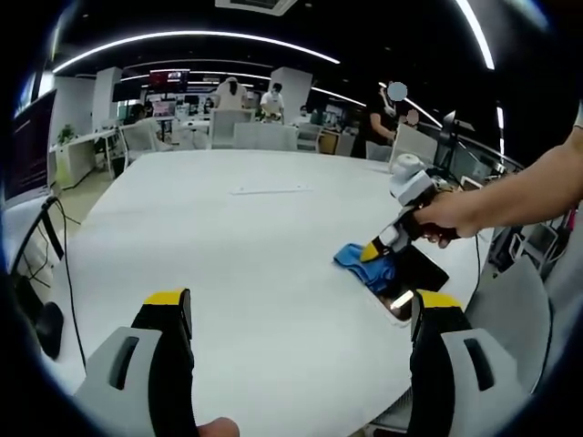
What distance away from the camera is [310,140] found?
3.381 m

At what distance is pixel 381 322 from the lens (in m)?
0.240

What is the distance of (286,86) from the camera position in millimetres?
4359

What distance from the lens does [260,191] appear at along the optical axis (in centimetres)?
59.4

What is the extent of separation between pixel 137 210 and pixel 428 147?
1.898m

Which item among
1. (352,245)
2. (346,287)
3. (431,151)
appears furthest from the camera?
(431,151)

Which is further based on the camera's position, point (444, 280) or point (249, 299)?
point (444, 280)

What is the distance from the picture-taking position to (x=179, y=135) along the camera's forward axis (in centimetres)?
204.1

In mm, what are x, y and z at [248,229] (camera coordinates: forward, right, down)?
(403, -108, 33)

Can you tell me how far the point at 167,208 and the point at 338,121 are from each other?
5417 mm

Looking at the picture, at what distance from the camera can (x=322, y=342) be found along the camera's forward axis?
207 millimetres

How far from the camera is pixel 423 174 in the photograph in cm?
24.5

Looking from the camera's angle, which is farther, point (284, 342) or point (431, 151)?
point (431, 151)

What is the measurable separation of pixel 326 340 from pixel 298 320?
47 mm

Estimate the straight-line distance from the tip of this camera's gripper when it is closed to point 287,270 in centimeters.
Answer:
20.0

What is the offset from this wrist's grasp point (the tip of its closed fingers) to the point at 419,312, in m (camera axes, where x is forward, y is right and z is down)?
(-0.046, 0.066, 0.002)

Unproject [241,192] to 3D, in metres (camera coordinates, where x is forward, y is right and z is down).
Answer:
(0.566, -0.173, -0.066)

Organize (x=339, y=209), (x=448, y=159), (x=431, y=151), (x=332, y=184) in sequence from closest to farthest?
(x=339, y=209)
(x=332, y=184)
(x=431, y=151)
(x=448, y=159)

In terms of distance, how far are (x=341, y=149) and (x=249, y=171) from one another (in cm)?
417.3

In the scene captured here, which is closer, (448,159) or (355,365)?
(355,365)

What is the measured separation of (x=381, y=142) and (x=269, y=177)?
4.461 ft

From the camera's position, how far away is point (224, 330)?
199 millimetres

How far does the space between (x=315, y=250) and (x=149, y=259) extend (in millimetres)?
322

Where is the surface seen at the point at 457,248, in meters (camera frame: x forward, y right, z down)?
(0.466, 0.519, 0.113)

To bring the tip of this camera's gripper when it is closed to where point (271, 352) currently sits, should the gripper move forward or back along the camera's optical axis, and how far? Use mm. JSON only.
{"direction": "forward", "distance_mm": 61}

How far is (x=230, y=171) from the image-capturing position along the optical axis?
729 mm

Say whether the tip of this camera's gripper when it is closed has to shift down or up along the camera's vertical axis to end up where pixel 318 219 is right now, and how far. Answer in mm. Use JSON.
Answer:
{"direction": "up", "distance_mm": 37}
